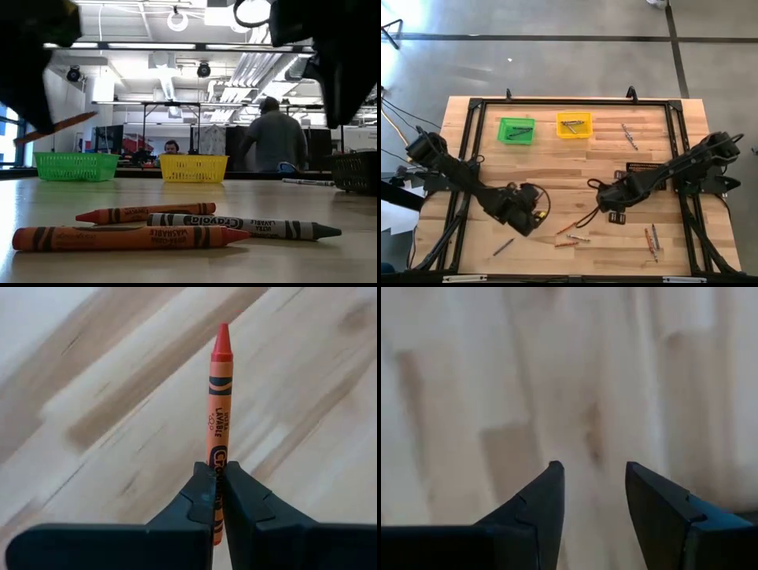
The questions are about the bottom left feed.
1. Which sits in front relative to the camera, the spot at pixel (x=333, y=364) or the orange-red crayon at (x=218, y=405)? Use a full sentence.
Between the spot at pixel (x=333, y=364) and the orange-red crayon at (x=218, y=405), the one that comes first in depth is the orange-red crayon at (x=218, y=405).
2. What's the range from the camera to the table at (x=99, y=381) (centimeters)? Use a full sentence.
From the viewpoint of this photo, the table at (x=99, y=381) is 18.0 cm away.
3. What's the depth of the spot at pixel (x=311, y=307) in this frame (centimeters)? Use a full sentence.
Measured from the camera, the spot at pixel (x=311, y=307) is 19.6 cm away.
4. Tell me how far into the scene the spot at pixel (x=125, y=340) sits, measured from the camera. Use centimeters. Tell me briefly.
The spot at pixel (x=125, y=340) sits 18.6 cm from the camera.
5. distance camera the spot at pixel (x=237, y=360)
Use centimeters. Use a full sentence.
The estimated depth of the spot at pixel (x=237, y=360) from the camera is 18.7 cm.
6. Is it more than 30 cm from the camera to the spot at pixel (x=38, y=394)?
No
